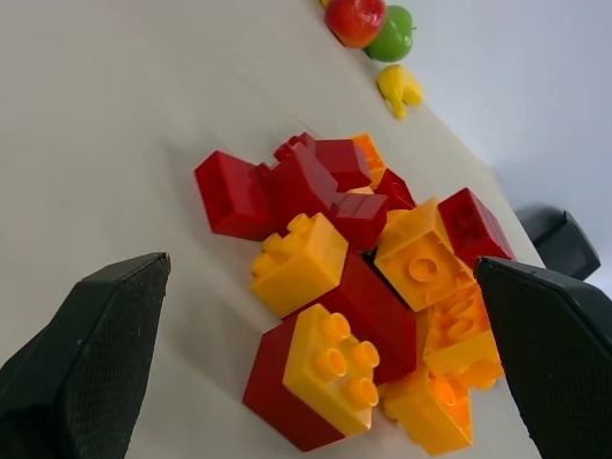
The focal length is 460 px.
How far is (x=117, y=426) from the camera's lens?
0.072 metres

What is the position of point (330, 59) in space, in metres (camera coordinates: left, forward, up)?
(-0.023, 0.430, 0.160)

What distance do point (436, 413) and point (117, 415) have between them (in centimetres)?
15.6

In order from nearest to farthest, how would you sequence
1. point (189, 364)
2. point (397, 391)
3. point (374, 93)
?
point (189, 364), point (397, 391), point (374, 93)

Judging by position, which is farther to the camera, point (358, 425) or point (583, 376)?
point (358, 425)

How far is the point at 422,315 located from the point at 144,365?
0.169 m

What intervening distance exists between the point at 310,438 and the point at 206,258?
0.075 m

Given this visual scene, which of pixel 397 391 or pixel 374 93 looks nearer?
pixel 397 391

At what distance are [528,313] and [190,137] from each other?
0.163 m

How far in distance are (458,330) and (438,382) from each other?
2.5 centimetres

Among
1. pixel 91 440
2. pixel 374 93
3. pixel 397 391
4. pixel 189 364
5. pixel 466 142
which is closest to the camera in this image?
pixel 91 440

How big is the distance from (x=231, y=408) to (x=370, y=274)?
91 mm

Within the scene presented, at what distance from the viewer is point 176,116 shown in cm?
20.4

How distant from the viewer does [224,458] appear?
13.3 centimetres

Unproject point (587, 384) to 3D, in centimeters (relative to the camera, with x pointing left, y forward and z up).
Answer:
(-4.1, 6.7, -2.3)

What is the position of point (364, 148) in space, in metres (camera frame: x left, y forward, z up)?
(-0.039, 0.311, 0.055)

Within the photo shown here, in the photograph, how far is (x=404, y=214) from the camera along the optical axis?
235mm

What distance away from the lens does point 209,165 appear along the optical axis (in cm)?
18.9

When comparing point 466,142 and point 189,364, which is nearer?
point 189,364

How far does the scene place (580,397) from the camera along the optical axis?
6.8 centimetres

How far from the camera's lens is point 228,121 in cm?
23.8

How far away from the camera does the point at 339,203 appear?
0.211 metres

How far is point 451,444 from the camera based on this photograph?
0.198 meters
